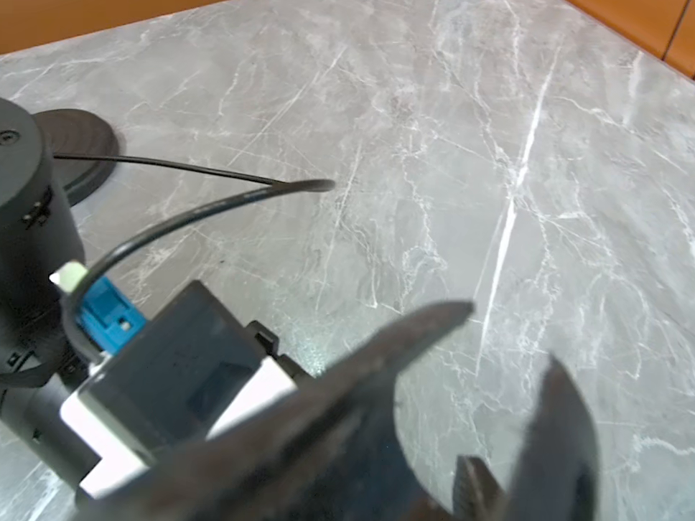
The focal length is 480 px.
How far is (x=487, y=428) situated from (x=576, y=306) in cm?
9.3

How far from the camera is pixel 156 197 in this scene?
36.7cm

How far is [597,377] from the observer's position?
0.267 meters

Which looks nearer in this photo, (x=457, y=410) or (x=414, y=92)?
(x=457, y=410)

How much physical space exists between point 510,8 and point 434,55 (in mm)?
127

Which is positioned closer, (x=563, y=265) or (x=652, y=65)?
(x=563, y=265)

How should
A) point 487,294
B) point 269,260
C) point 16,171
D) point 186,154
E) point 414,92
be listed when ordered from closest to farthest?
1. point 16,171
2. point 487,294
3. point 269,260
4. point 186,154
5. point 414,92

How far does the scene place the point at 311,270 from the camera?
321 mm

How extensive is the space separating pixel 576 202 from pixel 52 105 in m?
0.459

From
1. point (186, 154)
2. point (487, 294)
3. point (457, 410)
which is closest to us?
point (457, 410)

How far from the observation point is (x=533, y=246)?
31.9cm

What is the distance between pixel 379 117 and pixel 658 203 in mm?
223

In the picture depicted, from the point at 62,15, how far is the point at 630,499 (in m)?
0.662

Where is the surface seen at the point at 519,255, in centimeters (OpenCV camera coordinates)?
(11.4, -0.4, 31.6)

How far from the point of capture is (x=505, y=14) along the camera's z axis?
1.633 feet

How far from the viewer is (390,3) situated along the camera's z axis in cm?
52.8

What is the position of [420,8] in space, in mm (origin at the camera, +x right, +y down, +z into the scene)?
(83, -266, 515)

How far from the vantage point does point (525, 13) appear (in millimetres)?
498

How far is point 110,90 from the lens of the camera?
17.85 inches

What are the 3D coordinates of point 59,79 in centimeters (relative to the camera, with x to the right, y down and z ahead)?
(-28.0, -16.7, 46.9)

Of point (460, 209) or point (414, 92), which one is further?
point (414, 92)

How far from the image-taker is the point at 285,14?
522mm

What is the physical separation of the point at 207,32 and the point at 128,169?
0.203 meters
